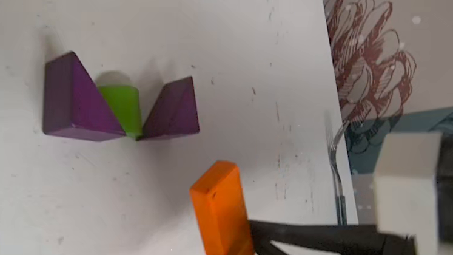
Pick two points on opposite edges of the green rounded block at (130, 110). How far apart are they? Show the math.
Actual size ≈ 3.3 cm
Endpoints: (115, 85), (142, 128)
Apparent size = √((142 − 115)² + (128 − 85)²) = 51 px
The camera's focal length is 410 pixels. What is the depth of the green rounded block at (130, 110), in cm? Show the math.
Depth = focal length × actual size ÷ apparent size = 410 × 3.3 ÷ 51 = 26.5 cm
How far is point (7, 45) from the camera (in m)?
0.23
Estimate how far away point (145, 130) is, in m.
0.30
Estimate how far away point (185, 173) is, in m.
0.34
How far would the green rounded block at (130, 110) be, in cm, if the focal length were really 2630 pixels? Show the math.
Depth = focal length × actual size ÷ apparent size = 2630 × 3.3 ÷ 51 = 170.2 cm
